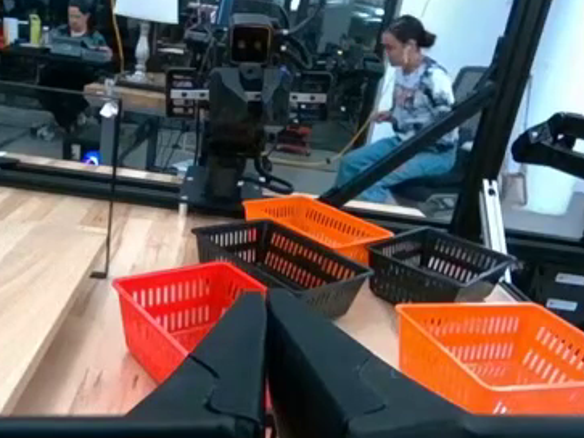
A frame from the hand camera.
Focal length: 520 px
Measured from the camera, pixel (x=330, y=369) is 7.2 cm away.
The depth at pixel (x=456, y=260) is 65.1 cm.
Comparing pixel (x=316, y=66) with pixel (x=139, y=145), the nearer to the camera is pixel (x=316, y=66).
From the viewpoint of this photo, pixel (x=147, y=82) is 209.3 cm away.
Measured from the camera, pixel (x=135, y=316) is 35.4 cm away.
The camera sees pixel (x=66, y=41) at a depth of 330.4 cm.
